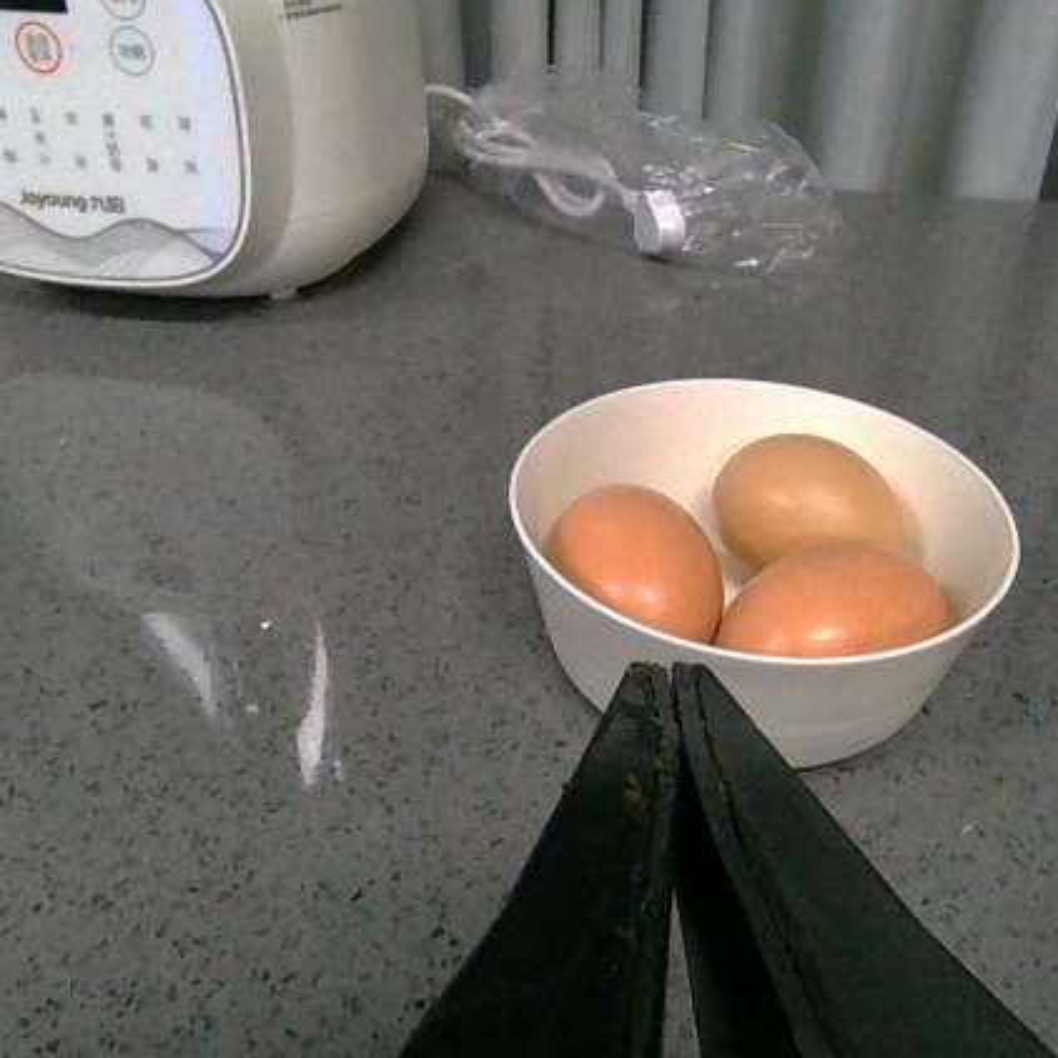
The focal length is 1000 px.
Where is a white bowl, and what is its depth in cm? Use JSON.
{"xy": [665, 437], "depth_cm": 28.5}
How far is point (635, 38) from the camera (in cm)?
60.8
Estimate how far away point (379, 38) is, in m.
0.432
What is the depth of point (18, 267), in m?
0.416
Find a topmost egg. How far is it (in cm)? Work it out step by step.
Location: (793, 492)
Edge pixels: (716, 508), (887, 488)
Apparent size = √((887 - 716)² + (508 - 488)²) = 172 px
Physical size ≈ 4.4 cm
Distance from the camera = focal length × physical size / apparent size = 1000 × 4.4 / 172 = 25.6 cm
